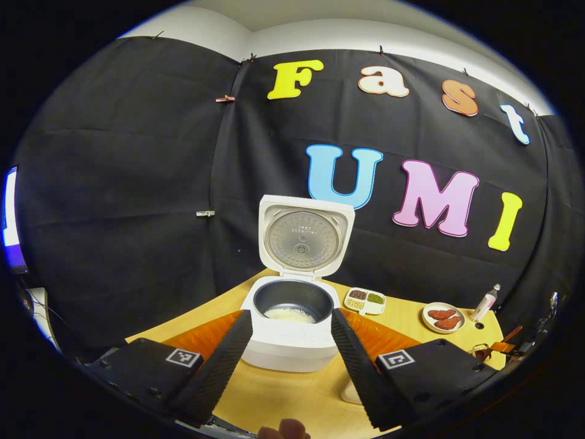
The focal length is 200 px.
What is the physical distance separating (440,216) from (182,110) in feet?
4.25

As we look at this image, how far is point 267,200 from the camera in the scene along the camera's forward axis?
468 mm

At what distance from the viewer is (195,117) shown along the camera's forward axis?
0.78m

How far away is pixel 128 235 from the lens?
0.64 metres

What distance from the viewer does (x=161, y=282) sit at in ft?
2.62

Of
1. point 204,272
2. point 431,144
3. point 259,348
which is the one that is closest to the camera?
point 259,348

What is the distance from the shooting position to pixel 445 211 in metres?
0.63

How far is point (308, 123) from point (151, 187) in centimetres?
78.1

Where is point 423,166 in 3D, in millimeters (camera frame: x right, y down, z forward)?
(533, -249, 634)

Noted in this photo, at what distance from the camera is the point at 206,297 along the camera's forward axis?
1070mm

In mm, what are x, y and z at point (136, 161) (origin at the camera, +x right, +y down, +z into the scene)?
(-665, -289, 602)

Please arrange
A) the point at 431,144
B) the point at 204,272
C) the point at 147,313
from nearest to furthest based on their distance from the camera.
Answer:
the point at 431,144
the point at 147,313
the point at 204,272

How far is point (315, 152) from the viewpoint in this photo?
802 mm

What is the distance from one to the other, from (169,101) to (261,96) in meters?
0.47

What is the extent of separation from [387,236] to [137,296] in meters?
1.23

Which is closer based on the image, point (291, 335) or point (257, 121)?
point (291, 335)

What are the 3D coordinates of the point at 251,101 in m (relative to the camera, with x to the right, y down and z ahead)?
(-0.218, -0.722, 0.854)

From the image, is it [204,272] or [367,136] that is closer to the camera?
[367,136]

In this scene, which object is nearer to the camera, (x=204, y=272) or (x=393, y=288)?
(x=393, y=288)

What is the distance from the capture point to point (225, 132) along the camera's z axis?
3.018 ft

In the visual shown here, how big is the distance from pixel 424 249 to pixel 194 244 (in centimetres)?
113.3

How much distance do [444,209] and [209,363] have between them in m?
0.88

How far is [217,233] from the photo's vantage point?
1.03m
